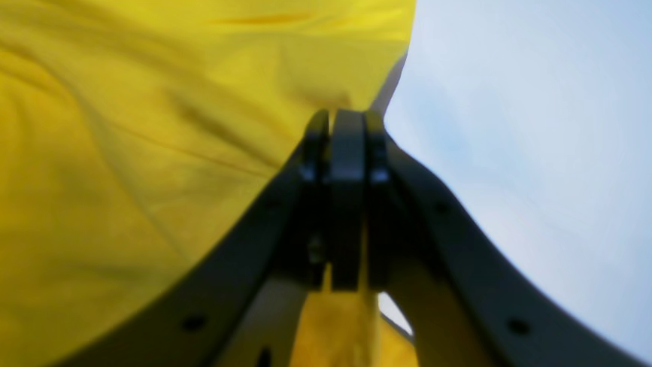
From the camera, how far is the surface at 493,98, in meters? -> 0.172 meters
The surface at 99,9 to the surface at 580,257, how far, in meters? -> 0.233 meters
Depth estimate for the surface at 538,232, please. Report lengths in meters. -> 0.172 meters
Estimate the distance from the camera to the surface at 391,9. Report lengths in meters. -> 0.176 meters
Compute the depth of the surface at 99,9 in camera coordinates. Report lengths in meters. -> 0.183 meters
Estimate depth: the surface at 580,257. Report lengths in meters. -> 0.171 meters
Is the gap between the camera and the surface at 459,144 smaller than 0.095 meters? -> No
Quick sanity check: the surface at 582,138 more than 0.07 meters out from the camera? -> Yes
